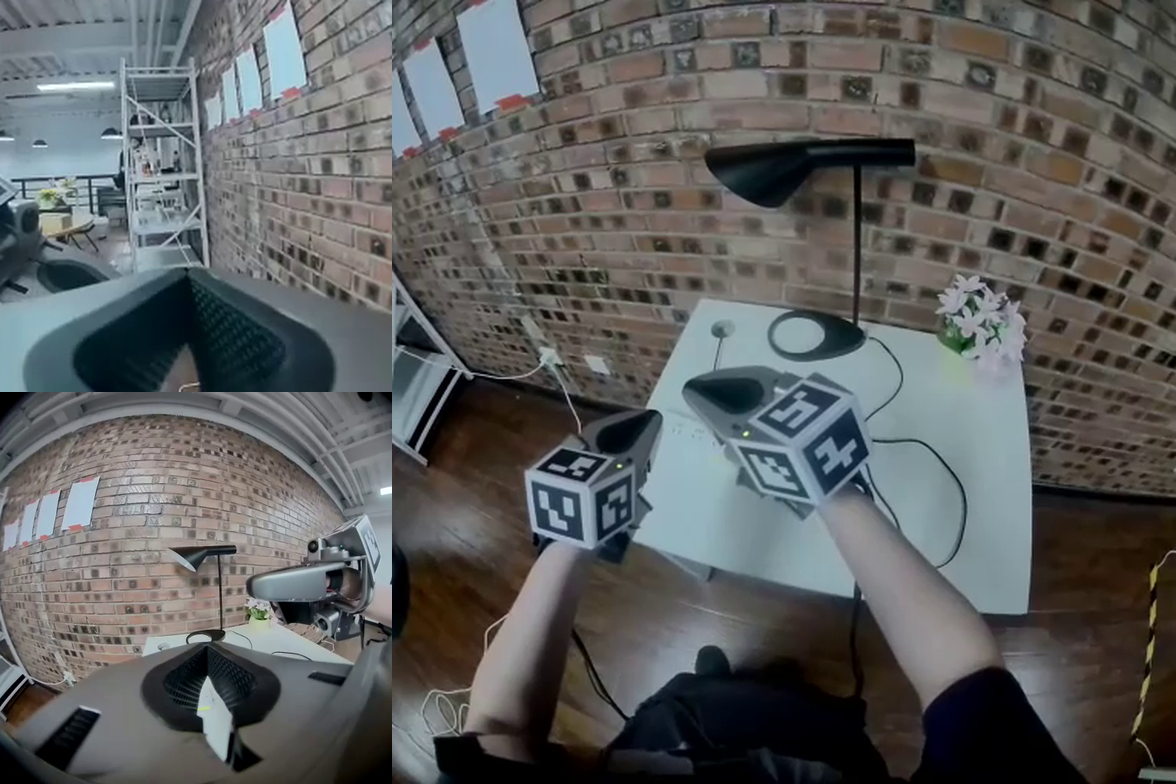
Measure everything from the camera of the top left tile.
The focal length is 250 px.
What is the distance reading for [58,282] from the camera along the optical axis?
16.8 centimetres

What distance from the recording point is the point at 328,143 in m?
0.64

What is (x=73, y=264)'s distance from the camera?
18.1 cm

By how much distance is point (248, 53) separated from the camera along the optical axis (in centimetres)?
98.9

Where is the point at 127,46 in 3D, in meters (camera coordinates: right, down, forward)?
(-0.878, -1.862, 2.783)

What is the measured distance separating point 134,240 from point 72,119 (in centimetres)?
292.1

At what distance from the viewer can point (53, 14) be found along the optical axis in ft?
7.51

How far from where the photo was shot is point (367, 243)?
1.838 feet

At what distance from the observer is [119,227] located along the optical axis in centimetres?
423.1

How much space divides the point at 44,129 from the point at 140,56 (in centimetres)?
213.3

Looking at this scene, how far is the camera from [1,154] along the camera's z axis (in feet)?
12.16

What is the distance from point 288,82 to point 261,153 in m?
0.34

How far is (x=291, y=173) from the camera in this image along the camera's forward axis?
0.85 metres

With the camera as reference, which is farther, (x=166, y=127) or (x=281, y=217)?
(x=166, y=127)

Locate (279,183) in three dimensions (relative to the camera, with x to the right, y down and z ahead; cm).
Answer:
(31.2, -4.1, 93.7)

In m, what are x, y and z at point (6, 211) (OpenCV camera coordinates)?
(-0.126, 0.016, 0.150)

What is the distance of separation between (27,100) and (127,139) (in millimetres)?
3107

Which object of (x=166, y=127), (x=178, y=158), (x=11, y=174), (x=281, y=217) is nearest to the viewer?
(x=281, y=217)

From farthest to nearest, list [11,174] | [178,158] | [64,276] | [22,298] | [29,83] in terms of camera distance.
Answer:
[11,174] → [29,83] → [178,158] → [64,276] → [22,298]

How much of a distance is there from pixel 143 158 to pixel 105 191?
2.42 metres

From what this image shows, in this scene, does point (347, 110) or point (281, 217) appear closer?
point (347, 110)

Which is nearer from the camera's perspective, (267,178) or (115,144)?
(267,178)

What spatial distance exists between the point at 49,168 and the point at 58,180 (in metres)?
0.25
